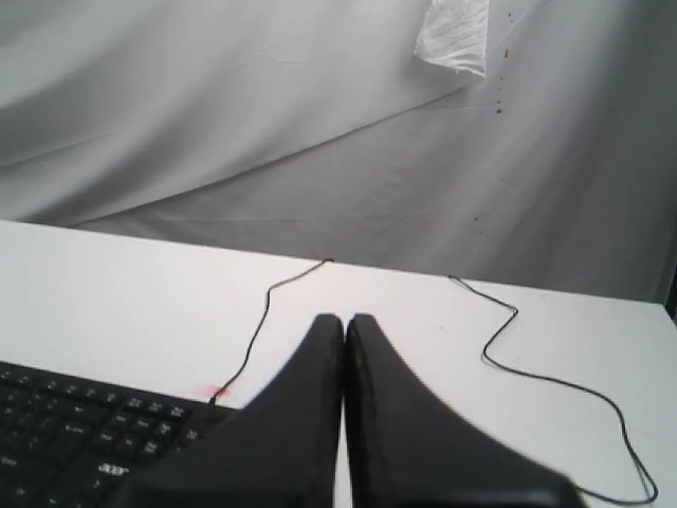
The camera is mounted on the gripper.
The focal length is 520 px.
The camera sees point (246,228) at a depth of 1333 millimeters.
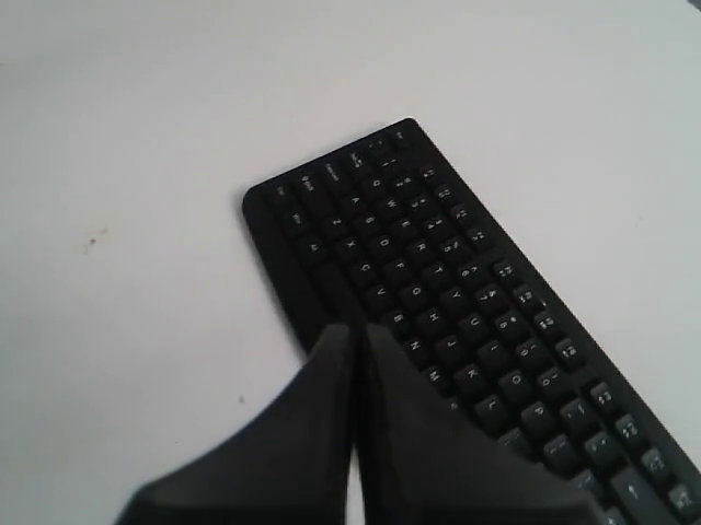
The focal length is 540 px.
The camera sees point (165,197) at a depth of 378 millimeters.
